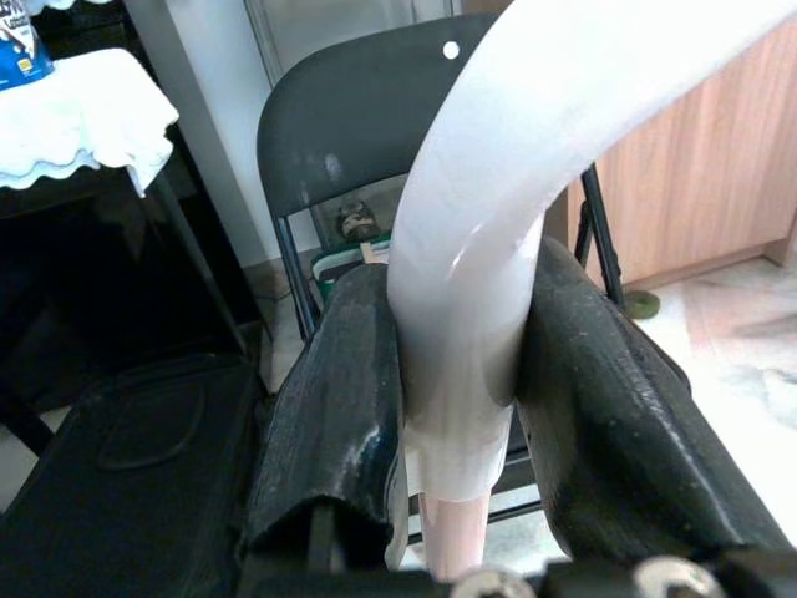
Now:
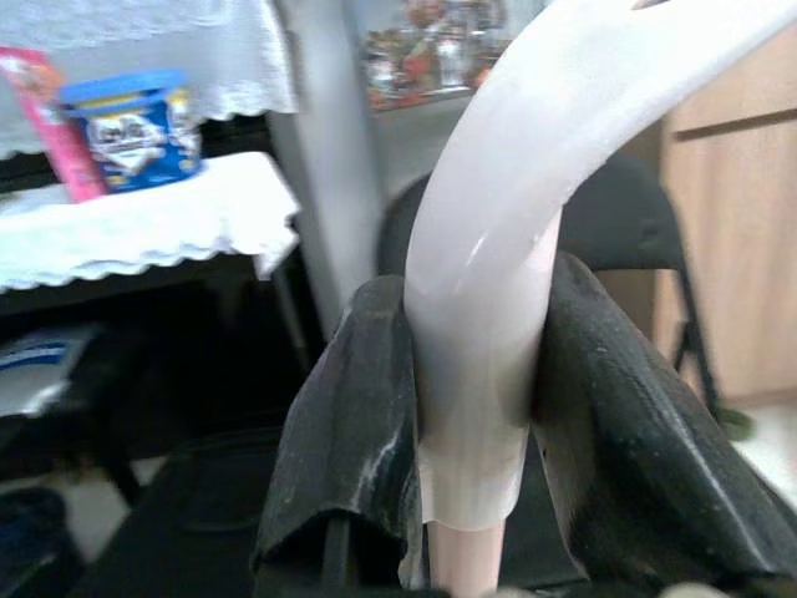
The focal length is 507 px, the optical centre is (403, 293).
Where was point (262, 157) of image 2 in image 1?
[124, 54]
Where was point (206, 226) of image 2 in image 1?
[60, 138]
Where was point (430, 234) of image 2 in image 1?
moved
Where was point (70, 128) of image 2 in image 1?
out of view
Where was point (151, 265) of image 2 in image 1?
[4, 189]
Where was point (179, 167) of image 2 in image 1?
[20, 68]
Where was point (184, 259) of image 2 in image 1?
[42, 179]
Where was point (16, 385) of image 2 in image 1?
out of view
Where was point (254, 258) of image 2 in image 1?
[127, 173]
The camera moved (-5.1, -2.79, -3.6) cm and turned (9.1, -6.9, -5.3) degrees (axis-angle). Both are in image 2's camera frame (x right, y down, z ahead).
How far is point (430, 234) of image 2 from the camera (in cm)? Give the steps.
In image 1: it moved, so can't triangulate
Estimated depth: about 6.9 cm
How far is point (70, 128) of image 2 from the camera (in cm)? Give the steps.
In image 1: out of view, so can't triangulate
Estimated depth: about 81.4 cm
